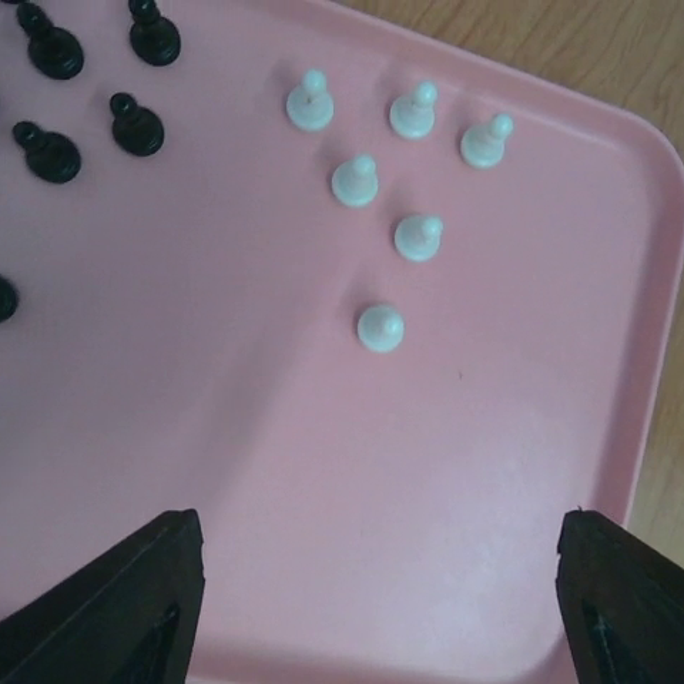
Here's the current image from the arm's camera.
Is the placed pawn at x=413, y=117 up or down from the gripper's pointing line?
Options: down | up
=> up
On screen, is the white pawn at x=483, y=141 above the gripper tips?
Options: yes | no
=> yes
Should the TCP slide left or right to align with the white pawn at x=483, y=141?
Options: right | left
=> right
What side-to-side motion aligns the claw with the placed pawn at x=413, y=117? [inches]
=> right 0.4 inches
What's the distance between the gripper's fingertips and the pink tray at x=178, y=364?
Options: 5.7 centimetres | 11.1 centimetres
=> 11.1 centimetres
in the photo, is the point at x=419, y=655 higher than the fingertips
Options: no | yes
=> no
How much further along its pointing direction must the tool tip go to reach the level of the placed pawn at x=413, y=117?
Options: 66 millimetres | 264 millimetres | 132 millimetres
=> 132 millimetres
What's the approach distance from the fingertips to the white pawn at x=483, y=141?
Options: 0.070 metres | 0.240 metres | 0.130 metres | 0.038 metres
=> 0.130 metres
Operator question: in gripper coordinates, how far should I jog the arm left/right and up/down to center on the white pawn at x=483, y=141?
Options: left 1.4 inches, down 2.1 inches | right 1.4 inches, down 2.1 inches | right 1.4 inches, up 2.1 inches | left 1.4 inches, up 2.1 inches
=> right 1.4 inches, up 2.1 inches
